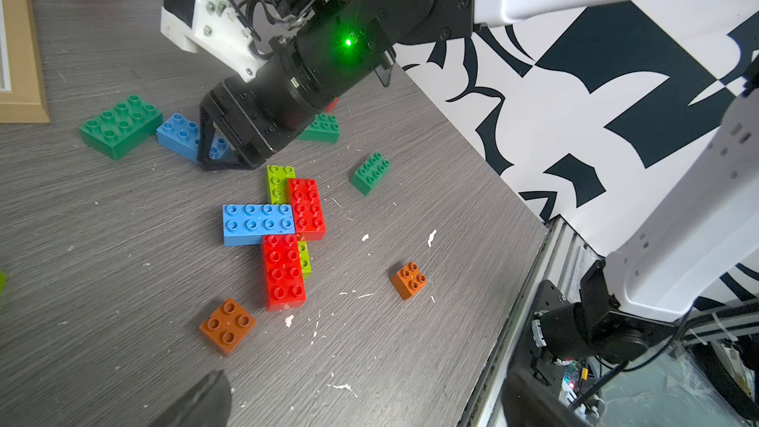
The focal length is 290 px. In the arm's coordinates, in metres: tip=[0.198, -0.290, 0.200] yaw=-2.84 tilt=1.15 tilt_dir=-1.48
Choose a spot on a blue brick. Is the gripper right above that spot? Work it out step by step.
Blue brick: pixel (249, 222)
Where the gripper would land: (263, 424)
Error right in the image ≈ -0.050 m
Error up in the image ≈ 0.146 m
Image right, in the arm's axes = (cos(yaw), sin(yaw)) = (cos(-2.84), sin(-2.84)) = (-0.955, -0.297)
Image up, in the arm's axes = (-sin(yaw), cos(yaw)) = (0.297, -0.955)
Move = error right × image right + error up × image up = -0.050 × (-0.955, -0.297) + 0.146 × (0.297, -0.955) = (0.091, -0.125) m
Target = tip + move = (0.198, -0.290) + (0.091, -0.125) = (0.289, -0.415) m
Distance to move = √(0.091² + (-0.125)²) = 0.155 m
Lined up (within 0.02 m)? 0.155 ≥ 0.02, so no
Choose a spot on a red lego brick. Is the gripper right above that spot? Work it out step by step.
Red lego brick: pixel (303, 193)
Where the gripper would land: (263, 424)
Error right in the image ≈ -0.004 m
Error up in the image ≈ 0.197 m
Image right, in the arm's axes = (cos(yaw), sin(yaw)) = (cos(-2.84), sin(-2.84)) = (-0.955, -0.297)
Image up, in the arm's axes = (-sin(yaw), cos(yaw)) = (0.297, -0.955)
Move = error right × image right + error up × image up = -0.004 × (-0.955, -0.297) + 0.197 × (0.297, -0.955) = (0.062, -0.187) m
Target = tip + move = (0.198, -0.290) + (0.062, -0.187) = (0.260, -0.477) m
Distance to move = √(0.062² + (-0.187)²) = 0.197 m
Lined up (within 0.02 m)? 0.197 ≥ 0.02, so no
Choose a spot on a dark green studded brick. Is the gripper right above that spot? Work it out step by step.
Dark green studded brick: pixel (369, 174)
Where the gripper would land: (263, 424)
Error right in the image ≈ 0.086 m
Error up in the image ≈ 0.280 m
Image right, in the arm's axes = (cos(yaw), sin(yaw)) = (cos(-2.84), sin(-2.84)) = (-0.955, -0.297)
Image up, in the arm's axes = (-sin(yaw), cos(yaw)) = (0.297, -0.955)
Move = error right × image right + error up × image up = 0.086 × (-0.955, -0.297) + 0.280 × (0.297, -0.955) = (0.001, -0.293) m
Target = tip + move = (0.198, -0.290) + (0.001, -0.293) = (0.199, -0.583) m
Distance to move = √(0.001² + (-0.293)²) = 0.293 m
Lined up (within 0.02 m)? 0.293 ≥ 0.02, so no
